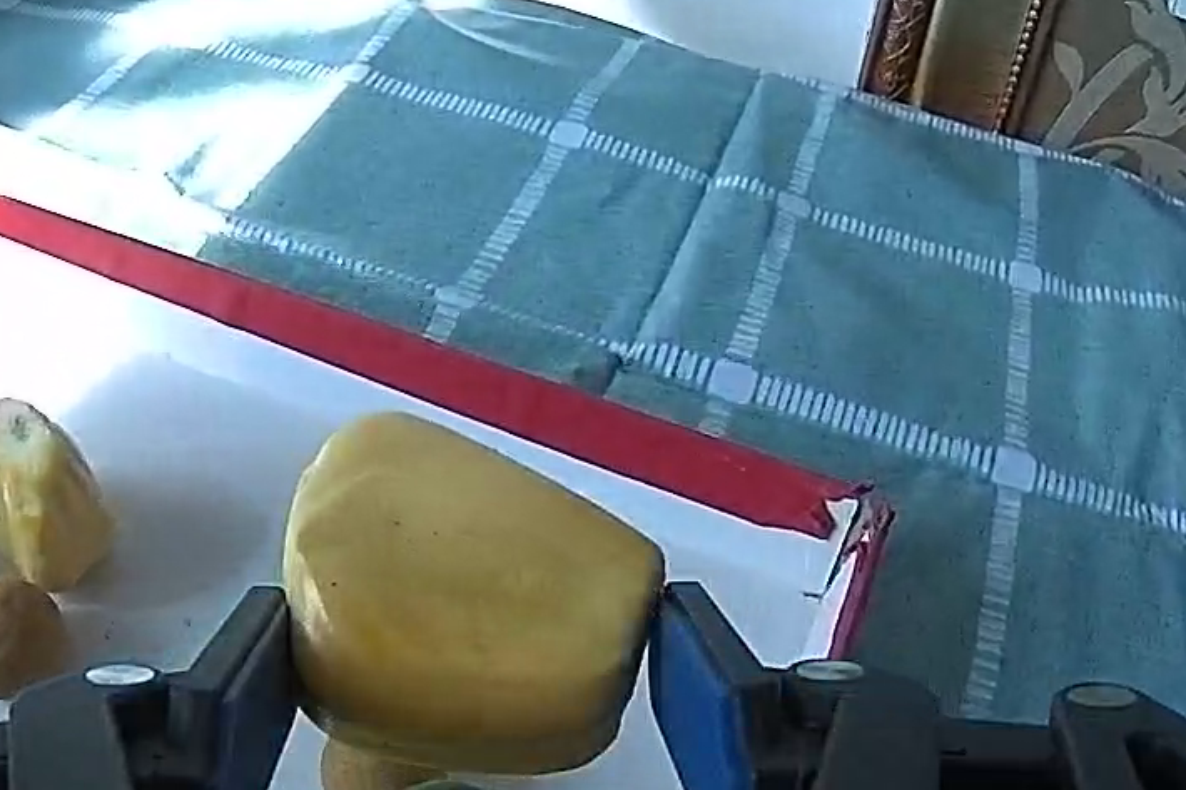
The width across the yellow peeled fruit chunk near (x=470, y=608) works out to 40 millimetres.
